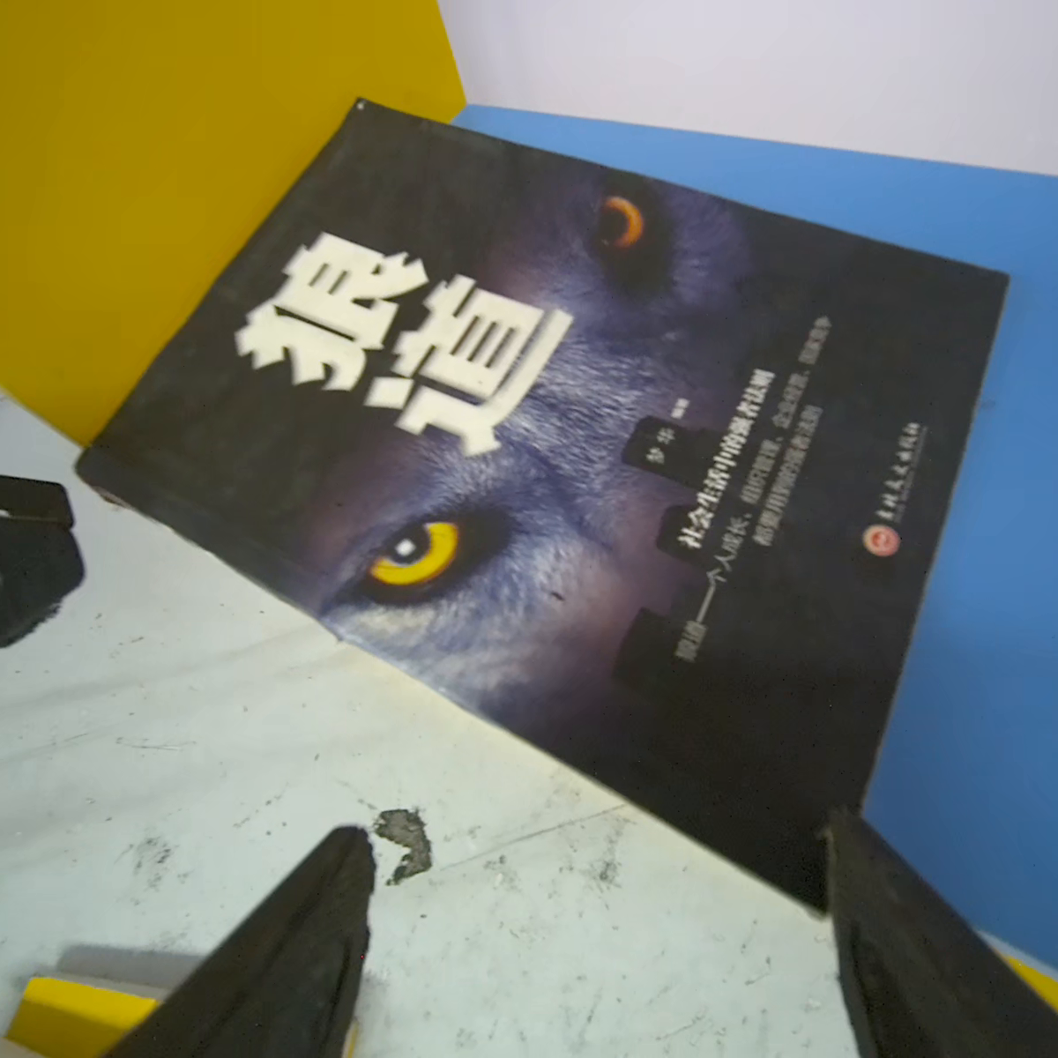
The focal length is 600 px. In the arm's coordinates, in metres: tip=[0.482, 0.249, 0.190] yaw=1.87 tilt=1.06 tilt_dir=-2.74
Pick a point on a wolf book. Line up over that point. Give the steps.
Wolf book: at (579, 459)
Spot straight below the gripper: (660, 902)
Offset right in the image ≈ -0.001 m
Offset up in the image ≈ 0.080 m
Image right, in the arm's axes = (cos(yaw), sin(yaw)) = (cos(1.87), sin(1.87)) = (-0.295, 0.956)
Image up, in the arm's axes = (-sin(yaw), cos(yaw)) = (-0.956, -0.295)
Move = offset right × image right + offset up × image up = -0.001 × (-0.295, 0.956) + 0.080 × (-0.956, -0.295) = (-0.076, -0.025) m
New position = tip + move = (0.482, 0.249) + (-0.076, -0.025) = (0.406, 0.224) m
Distance to move = √((-0.076)² + (-0.025)²) = 0.080 m
Lined up to begin with (within 0.02 m)? 0.080 ≥ 0.02, so no
